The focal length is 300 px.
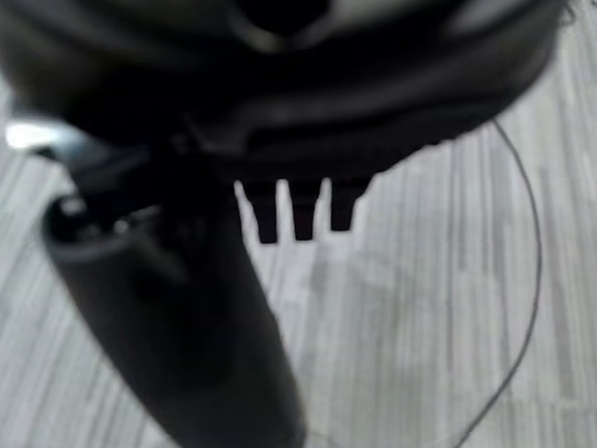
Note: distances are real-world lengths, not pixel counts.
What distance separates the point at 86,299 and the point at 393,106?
0.229ft

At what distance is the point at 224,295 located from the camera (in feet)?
0.241

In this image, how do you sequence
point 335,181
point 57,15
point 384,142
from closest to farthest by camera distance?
point 57,15
point 384,142
point 335,181

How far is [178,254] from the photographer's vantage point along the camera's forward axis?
6.4 centimetres

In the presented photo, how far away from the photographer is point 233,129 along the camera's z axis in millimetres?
55

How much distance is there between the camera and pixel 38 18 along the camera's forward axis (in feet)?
0.137

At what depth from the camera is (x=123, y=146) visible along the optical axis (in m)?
0.056

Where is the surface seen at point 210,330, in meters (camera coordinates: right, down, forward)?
(-0.021, 0.026, 0.073)

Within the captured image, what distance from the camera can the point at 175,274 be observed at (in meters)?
0.064

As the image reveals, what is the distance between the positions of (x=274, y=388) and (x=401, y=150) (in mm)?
80

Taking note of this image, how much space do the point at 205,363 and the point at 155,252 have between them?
0.033 meters

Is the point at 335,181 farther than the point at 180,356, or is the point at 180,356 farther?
the point at 335,181

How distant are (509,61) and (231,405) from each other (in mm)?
102

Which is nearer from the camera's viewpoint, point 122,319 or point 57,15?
point 57,15

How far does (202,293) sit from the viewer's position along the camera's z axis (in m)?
0.069

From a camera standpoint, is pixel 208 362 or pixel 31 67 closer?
pixel 31 67

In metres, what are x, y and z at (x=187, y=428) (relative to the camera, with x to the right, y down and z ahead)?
(-0.031, 0.058, 0.085)

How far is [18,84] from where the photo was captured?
4.9 centimetres

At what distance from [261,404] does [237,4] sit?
0.098m

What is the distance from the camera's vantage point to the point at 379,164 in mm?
71

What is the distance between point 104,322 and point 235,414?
1.86 inches

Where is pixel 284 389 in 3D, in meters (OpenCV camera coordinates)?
(-0.005, 0.056, 0.100)

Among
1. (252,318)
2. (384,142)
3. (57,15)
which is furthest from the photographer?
(252,318)
